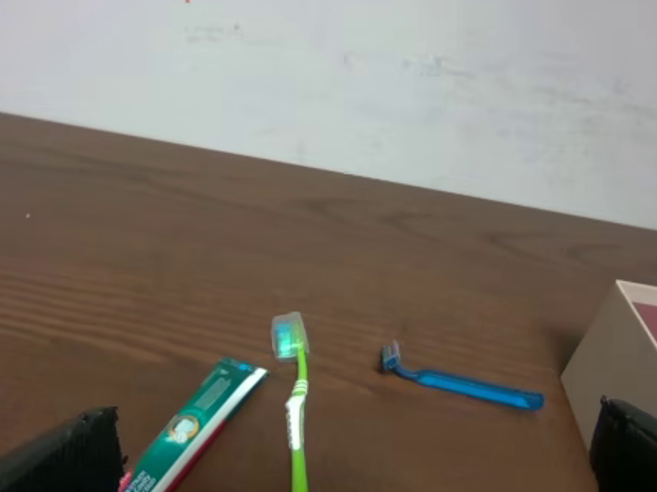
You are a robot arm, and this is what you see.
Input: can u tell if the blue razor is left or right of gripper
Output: The lateral correction needed for the blue razor is to the right.
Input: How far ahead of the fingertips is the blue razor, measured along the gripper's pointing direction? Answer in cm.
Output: Along the tool axis, the blue razor sits beyond the tool tip by 18.6 centimetres.
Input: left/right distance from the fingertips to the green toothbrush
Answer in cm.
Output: The left/right displacement of the green toothbrush relative to the tool tip is 3.8 centimetres left.
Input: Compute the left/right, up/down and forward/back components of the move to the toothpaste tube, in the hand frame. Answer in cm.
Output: In the end effector's own frame, reaching the toothpaste tube takes a move of 8.3 centimetres left, 12.3 centimetres down and 11.2 centimetres forward.
